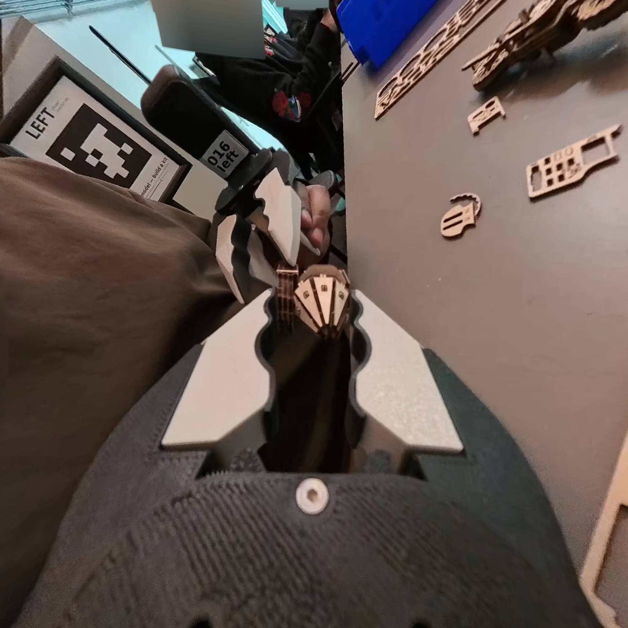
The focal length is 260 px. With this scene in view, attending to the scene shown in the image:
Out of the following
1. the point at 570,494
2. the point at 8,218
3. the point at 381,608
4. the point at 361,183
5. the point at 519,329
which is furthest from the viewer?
the point at 361,183

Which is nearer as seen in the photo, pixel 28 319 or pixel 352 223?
pixel 28 319

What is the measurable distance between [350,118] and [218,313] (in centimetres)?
44.5

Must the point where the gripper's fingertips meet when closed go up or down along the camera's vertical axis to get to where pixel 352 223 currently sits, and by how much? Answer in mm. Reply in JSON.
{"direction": "up", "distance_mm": 88}

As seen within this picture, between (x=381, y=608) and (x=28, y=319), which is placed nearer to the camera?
(x=381, y=608)

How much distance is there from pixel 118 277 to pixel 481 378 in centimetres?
28.1

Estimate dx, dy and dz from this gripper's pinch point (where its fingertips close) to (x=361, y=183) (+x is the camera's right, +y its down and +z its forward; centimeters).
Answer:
(5.9, -14.8, 17.5)

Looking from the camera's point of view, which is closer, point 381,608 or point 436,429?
point 381,608

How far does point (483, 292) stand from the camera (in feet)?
0.48

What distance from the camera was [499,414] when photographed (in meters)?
0.12

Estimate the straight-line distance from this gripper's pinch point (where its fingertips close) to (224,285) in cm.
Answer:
20.1

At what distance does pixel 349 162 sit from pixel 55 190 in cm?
35.5

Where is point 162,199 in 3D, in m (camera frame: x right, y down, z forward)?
(-0.412, -0.310, 0.715)

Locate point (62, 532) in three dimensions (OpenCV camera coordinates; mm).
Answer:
(-46, 40, 48)

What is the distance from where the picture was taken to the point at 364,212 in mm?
288

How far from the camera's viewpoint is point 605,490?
0.09m

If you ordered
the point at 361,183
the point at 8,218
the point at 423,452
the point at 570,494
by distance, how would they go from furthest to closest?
the point at 361,183
the point at 8,218
the point at 570,494
the point at 423,452

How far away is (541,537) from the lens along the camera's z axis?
4.8 cm

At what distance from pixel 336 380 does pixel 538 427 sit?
15.0 centimetres

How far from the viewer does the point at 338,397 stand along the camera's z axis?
0.23 metres

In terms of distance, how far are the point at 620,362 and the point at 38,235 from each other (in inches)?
14.80

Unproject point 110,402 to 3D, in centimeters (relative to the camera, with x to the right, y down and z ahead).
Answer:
(-14.1, 6.1, 18.2)

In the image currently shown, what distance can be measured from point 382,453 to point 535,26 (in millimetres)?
276

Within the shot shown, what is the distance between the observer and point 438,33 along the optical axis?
0.36 metres

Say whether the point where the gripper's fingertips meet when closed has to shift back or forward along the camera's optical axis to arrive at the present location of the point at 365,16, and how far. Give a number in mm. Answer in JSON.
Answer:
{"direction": "forward", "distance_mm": 281}

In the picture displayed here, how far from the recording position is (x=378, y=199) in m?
0.28

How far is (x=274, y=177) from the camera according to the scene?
201 mm
